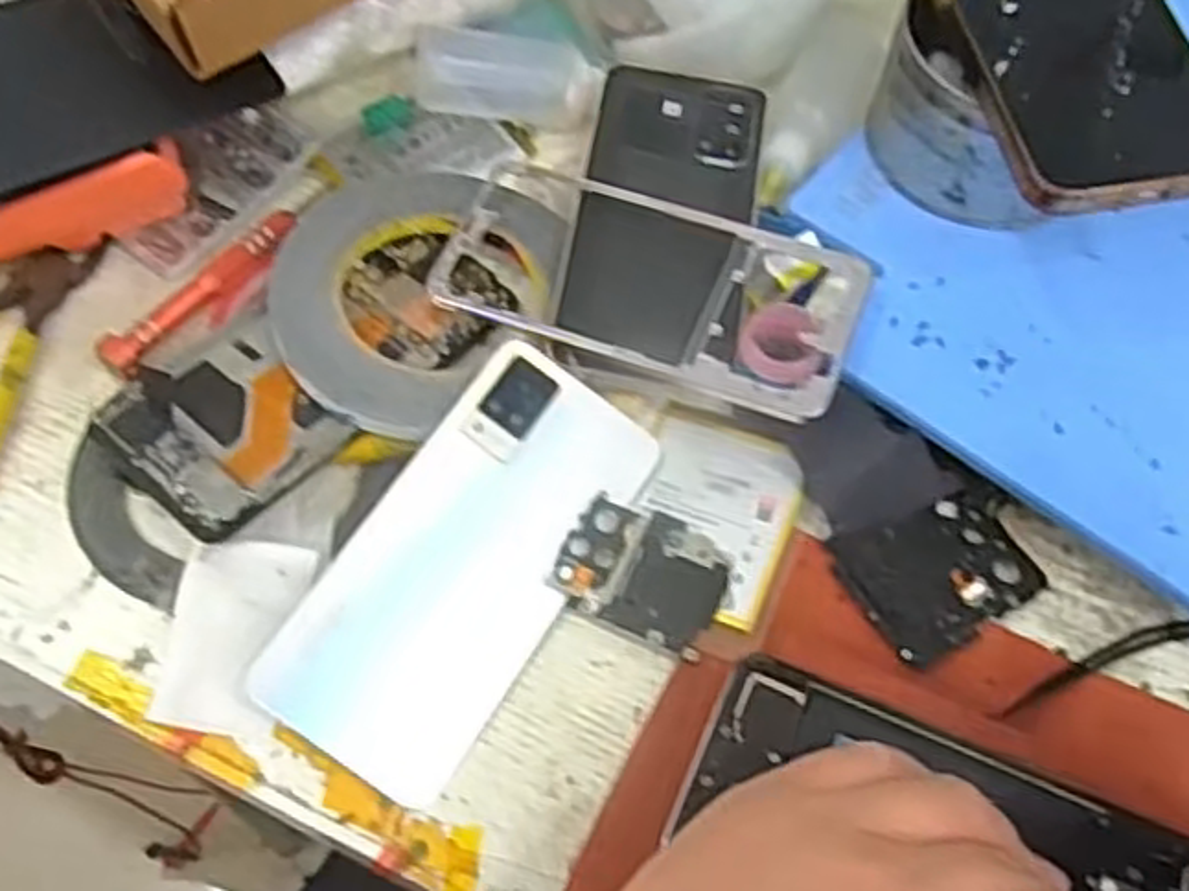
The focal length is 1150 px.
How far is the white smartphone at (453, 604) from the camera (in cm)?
39.8
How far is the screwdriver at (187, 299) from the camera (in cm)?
45.3
